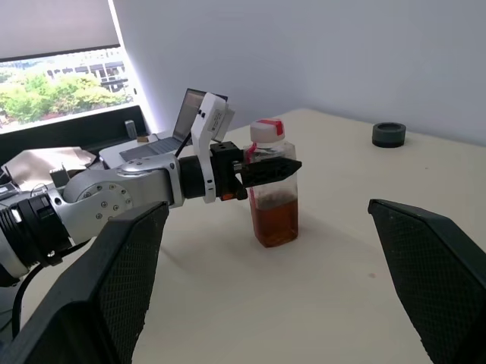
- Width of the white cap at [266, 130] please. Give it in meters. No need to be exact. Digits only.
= 0.04
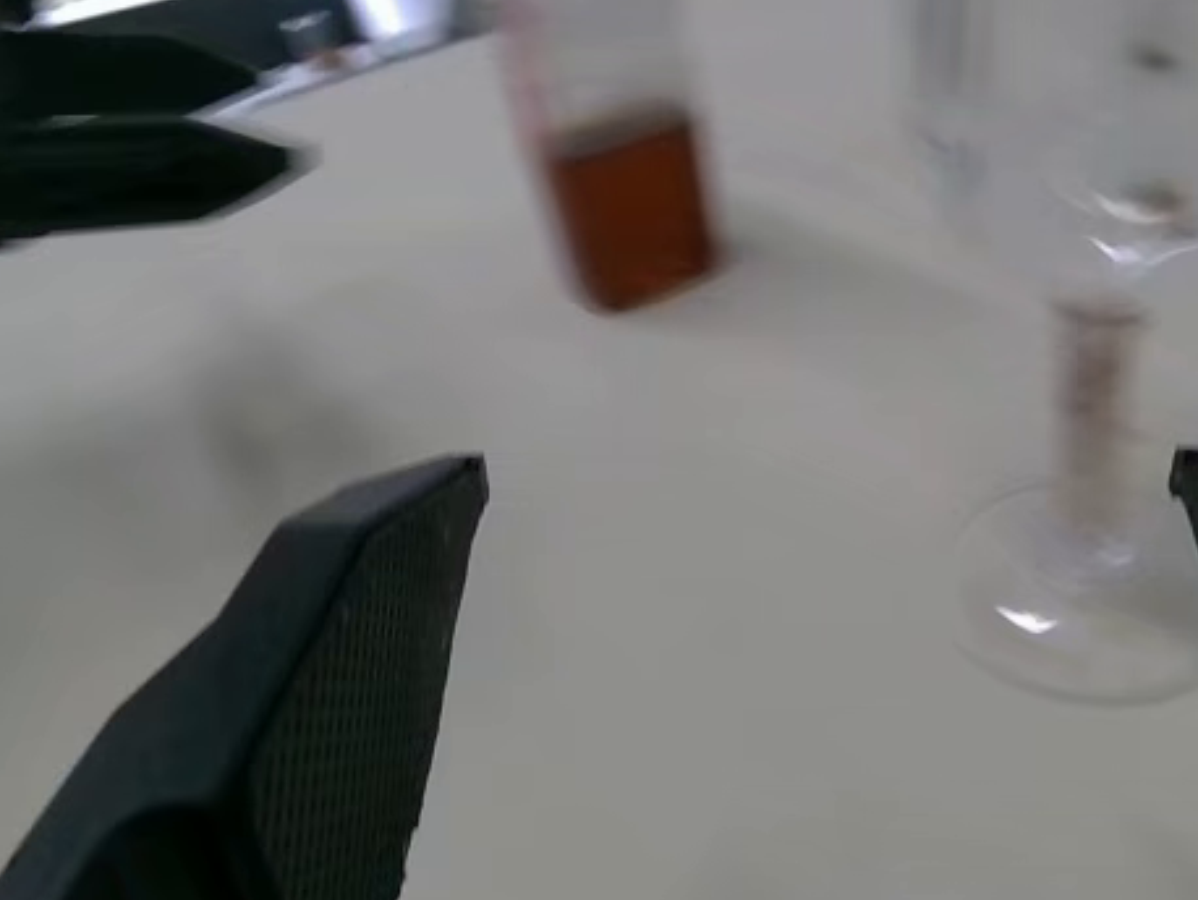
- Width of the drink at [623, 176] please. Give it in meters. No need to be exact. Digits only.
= 0.05
